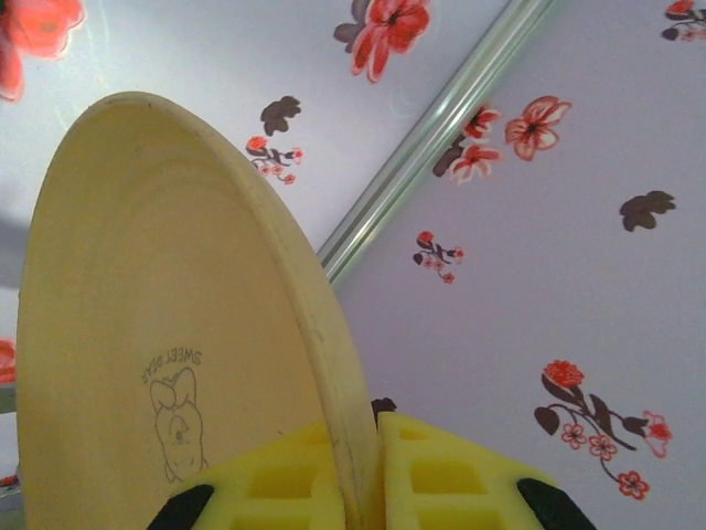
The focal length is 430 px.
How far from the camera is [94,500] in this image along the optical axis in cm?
17.5

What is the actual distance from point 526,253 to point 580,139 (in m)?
0.121

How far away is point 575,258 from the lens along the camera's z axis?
39.5cm

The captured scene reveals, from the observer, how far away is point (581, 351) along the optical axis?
1.233 ft

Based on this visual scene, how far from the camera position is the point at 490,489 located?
6.0 centimetres

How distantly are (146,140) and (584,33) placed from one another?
467 millimetres

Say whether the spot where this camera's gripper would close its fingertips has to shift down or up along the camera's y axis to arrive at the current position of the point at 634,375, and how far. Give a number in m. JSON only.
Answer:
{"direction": "down", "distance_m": 0.054}

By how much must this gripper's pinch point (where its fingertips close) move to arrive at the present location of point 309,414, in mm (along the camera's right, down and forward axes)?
(-13, 1, 15)

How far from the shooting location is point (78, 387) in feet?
0.590

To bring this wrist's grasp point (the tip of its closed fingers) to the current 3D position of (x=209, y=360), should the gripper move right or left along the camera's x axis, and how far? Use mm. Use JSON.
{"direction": "left", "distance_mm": 49}

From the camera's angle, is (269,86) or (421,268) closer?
(269,86)

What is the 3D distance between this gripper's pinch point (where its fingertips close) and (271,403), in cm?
3.6

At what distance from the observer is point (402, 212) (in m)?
0.518

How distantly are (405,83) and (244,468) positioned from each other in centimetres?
45.2

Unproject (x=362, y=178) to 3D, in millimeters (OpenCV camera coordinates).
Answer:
(7, -103, 505)

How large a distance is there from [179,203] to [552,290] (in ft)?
1.178

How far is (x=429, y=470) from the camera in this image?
7.1cm

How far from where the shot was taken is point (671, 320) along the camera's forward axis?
343 mm

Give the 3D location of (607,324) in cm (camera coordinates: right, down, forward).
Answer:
(21.7, 5.0, 36.9)

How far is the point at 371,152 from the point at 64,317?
37.1cm

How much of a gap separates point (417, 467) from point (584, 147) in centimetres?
42.7

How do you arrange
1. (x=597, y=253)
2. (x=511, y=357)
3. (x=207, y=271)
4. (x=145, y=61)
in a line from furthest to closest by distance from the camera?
(x=511, y=357) → (x=597, y=253) → (x=145, y=61) → (x=207, y=271)

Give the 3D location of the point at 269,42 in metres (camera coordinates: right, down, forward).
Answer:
(-0.072, -0.186, 0.355)

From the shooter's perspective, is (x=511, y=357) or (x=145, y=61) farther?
(x=511, y=357)

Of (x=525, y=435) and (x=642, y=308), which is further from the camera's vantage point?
(x=525, y=435)

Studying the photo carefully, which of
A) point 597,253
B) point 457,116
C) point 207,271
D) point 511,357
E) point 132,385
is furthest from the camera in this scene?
point 457,116

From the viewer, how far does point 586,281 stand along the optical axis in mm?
386
